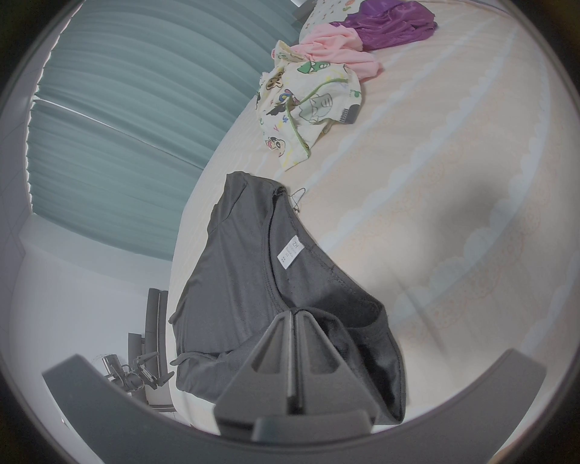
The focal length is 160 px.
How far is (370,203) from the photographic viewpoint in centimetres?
12.0

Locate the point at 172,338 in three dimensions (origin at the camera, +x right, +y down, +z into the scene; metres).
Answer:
(-0.510, 0.467, 0.497)

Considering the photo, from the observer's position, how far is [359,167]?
0.137m

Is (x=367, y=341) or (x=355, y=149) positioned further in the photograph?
(x=355, y=149)

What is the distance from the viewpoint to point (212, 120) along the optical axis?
42.89 inches

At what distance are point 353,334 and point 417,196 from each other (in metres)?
0.107

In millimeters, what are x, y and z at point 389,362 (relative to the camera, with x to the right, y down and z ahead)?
(60, 79, 67)

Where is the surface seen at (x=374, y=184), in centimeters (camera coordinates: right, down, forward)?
(7.3, -4.1, 12.2)

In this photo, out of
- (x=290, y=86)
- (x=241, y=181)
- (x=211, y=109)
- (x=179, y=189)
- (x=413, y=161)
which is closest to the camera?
(x=413, y=161)

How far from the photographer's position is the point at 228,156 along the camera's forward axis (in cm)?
57.2

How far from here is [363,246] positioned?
0.115m

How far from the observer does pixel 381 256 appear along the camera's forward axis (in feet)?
0.337

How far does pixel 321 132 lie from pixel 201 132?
1444mm

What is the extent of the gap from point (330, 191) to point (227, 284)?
204mm

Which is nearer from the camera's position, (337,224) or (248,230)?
(337,224)

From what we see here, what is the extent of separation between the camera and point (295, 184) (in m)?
0.198

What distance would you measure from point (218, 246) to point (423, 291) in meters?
0.323

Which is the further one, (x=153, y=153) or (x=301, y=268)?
(x=153, y=153)

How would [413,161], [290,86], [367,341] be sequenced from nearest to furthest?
[367,341] → [413,161] → [290,86]

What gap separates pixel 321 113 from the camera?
0.168 m

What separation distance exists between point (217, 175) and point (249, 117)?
12.19 inches

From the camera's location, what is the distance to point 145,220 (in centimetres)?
154.0

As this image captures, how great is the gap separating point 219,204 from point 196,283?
211 mm
